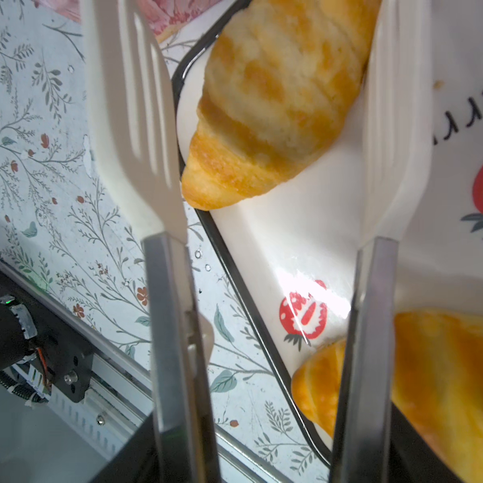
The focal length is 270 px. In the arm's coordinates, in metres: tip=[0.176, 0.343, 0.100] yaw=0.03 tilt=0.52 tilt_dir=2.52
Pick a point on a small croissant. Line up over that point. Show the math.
Small croissant: at (270, 109)
Spot straight below the gripper: (326, 304)
Offset right in the image ≈ -0.014 m
Offset up in the image ≈ 0.094 m
Image right, in the arm's axes = (cos(yaw), sin(yaw)) = (cos(0.03), sin(0.03)) = (1.000, 0.030)
Image up, in the arm's axes = (-sin(yaw), cos(yaw)) = (-0.030, 1.000)
Move = offset right × image right + offset up × image up = -0.014 × (1.000, 0.030) + 0.094 × (-0.030, 1.000) = (-0.017, 0.094) m
Target = tip + move = (0.176, 0.343) + (-0.017, 0.094) = (0.159, 0.437) m
Distance to move = √((-0.017)² + 0.094²) = 0.096 m
Already lined up (within 0.02 m)? 0.096 ≥ 0.02, so no
